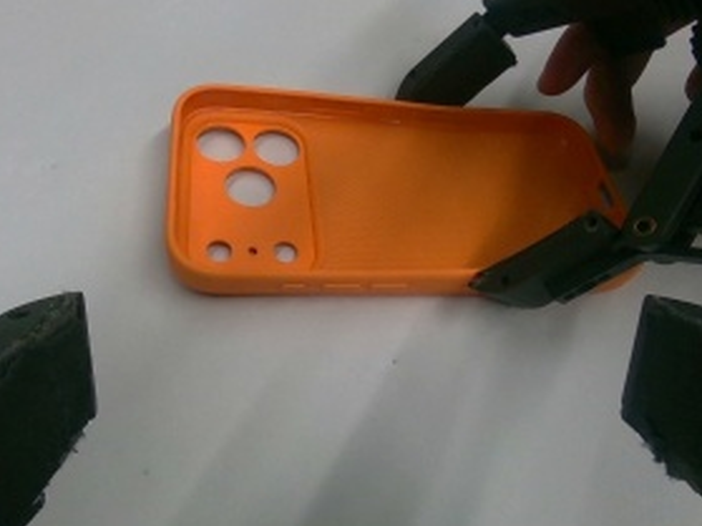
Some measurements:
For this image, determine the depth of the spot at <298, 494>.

approx. 134 mm

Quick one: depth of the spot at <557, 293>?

approx. 158 mm

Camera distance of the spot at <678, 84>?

approx. 259 mm

